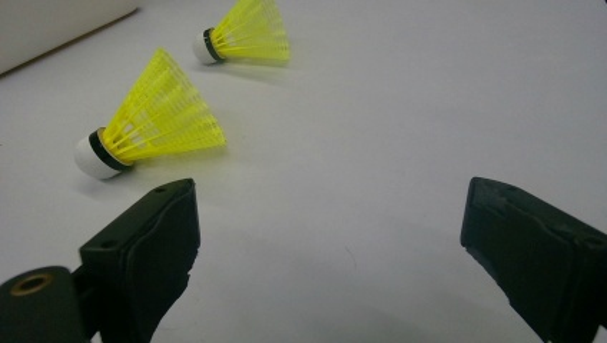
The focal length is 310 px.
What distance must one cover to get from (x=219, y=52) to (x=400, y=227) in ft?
0.688

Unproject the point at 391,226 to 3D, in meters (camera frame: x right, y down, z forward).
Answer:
(0.043, 0.027, 0.152)

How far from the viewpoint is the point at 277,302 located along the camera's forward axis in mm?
130

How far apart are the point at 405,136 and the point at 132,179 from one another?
0.170m

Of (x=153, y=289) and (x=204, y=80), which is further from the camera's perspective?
(x=204, y=80)

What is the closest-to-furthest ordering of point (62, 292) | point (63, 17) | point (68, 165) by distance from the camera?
1. point (62, 292)
2. point (68, 165)
3. point (63, 17)

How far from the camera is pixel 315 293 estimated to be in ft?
0.432

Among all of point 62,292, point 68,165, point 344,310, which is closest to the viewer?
point 62,292

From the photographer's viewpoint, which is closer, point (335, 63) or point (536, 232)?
point (536, 232)

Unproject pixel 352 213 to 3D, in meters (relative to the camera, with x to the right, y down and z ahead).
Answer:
(0.025, 0.022, 0.159)

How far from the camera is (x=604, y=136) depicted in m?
0.185

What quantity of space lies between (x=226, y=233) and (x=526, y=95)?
223mm

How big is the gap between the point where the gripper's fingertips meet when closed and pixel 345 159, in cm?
7.6

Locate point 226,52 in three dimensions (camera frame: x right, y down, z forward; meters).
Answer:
(-0.065, -0.102, 0.265)

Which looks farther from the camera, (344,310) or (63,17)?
(63,17)

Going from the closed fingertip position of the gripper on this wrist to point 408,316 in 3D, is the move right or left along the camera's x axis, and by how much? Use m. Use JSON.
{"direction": "right", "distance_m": 0.033}

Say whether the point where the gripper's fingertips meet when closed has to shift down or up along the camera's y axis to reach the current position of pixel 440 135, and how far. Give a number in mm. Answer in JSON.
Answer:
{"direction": "up", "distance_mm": 29}

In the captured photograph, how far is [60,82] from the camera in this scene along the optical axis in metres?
0.280

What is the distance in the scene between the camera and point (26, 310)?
0.162ft

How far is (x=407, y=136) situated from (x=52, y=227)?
0.209m

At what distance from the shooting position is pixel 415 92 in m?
0.229

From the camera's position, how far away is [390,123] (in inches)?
8.10

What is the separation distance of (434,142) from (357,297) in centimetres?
11.0

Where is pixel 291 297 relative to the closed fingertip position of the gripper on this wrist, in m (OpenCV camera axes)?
(-0.014, 0.047, 0.019)

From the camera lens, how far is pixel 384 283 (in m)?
0.133

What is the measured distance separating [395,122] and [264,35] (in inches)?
5.26

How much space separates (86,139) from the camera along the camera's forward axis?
0.563 feet
